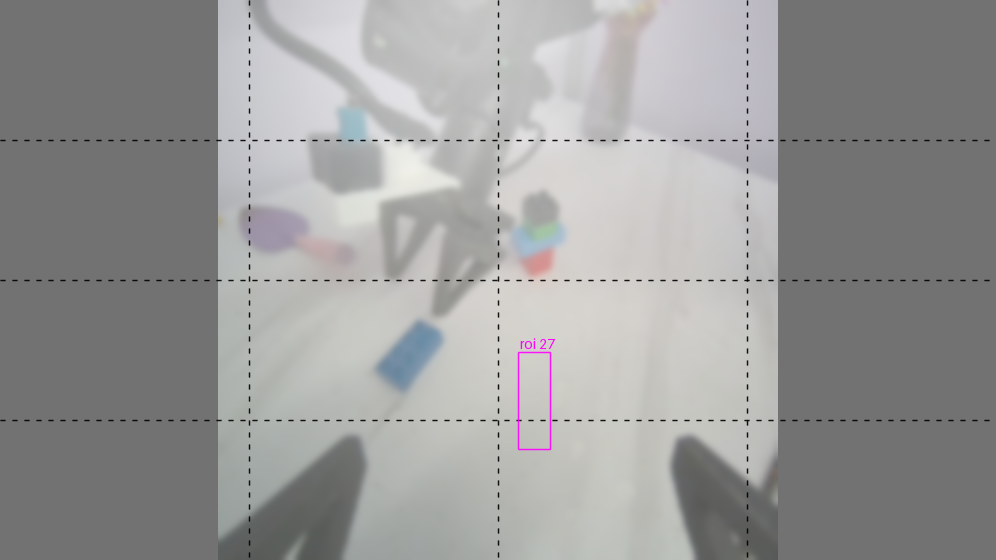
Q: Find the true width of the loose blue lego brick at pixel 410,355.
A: 3.6 cm.
